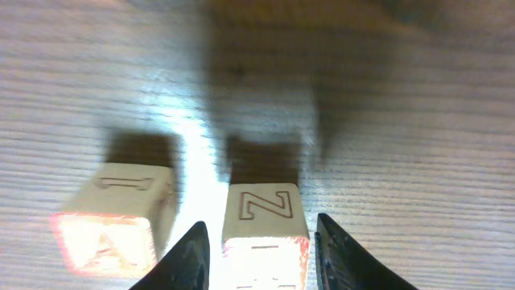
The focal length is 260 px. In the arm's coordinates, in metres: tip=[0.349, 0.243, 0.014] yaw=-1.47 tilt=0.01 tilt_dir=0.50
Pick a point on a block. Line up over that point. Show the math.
Block: at (265, 234)
Going straight down, the gripper lands at: (254, 239)
Error right in the picture ≈ 0.004 m
Error up in the picture ≈ 0.008 m
Picture right, in the arm's axes = (cos(yaw), sin(yaw)) = (cos(-1.47), sin(-1.47)) = (0.101, -0.995)
Picture up, in the arm's axes = (-sin(yaw), cos(yaw)) = (0.995, 0.101)
Move = error right × picture right + error up × picture up = 0.004 × (0.101, -0.995) + 0.008 × (0.995, 0.101) = (0.008, -0.003) m
New position = tip + move = (0.349, 0.243) + (0.008, -0.003) = (0.357, 0.240) m
Distance to move = √(0.008² + (-0.003)²) = 0.009 m
Lined up before the move (within 0.02 m)? 0.009 < 0.02, so yes
